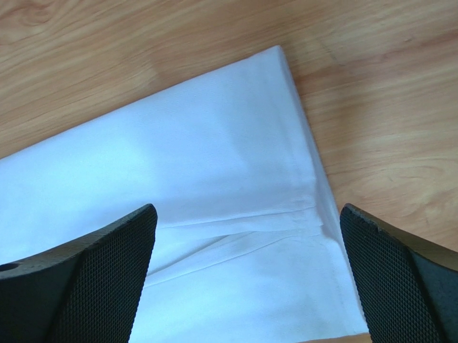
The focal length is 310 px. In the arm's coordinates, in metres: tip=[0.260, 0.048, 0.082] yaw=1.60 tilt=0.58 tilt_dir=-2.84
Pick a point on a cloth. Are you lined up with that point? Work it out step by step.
Cloth: at (203, 151)
Spot straight below the gripper: (269, 163)
Gap right in the picture ≈ -0.047 m
Gap up in the picture ≈ 0.006 m
Picture right, in the arm's axes = (cos(yaw), sin(yaw)) = (cos(1.60), sin(1.60)) = (-0.029, 1.000)
Picture up, in the arm's axes = (-sin(yaw), cos(yaw)) = (-1.000, -0.029)
Move = gap right · picture right + gap up · picture up = -0.047 · (-0.029, 1.000) + 0.006 · (-1.000, -0.029) = (-0.005, -0.047) m
Target = tip + move = (0.260, 0.048) + (-0.005, -0.047) = (0.255, 0.001) m
Length of the move = √((-0.005)² + (-0.047)²) = 0.047 m
Lined up (within 0.02 m)? 0.047 ≥ 0.02, so no
